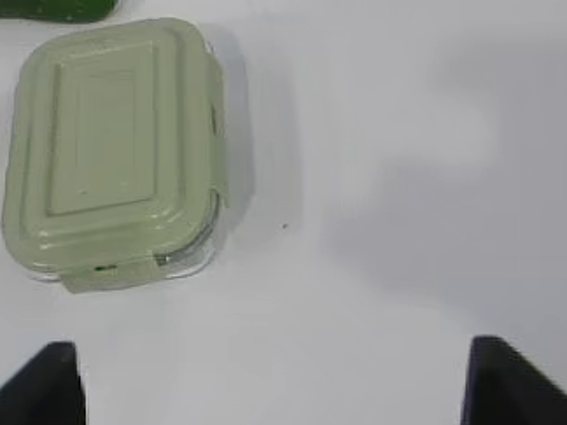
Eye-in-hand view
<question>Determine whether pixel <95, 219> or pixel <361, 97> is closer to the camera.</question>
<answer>pixel <95, 219></answer>
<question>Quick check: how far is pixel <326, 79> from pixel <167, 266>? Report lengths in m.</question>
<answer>0.150</answer>
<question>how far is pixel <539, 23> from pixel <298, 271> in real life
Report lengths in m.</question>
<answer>0.196</answer>
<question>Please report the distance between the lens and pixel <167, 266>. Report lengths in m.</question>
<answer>0.399</answer>
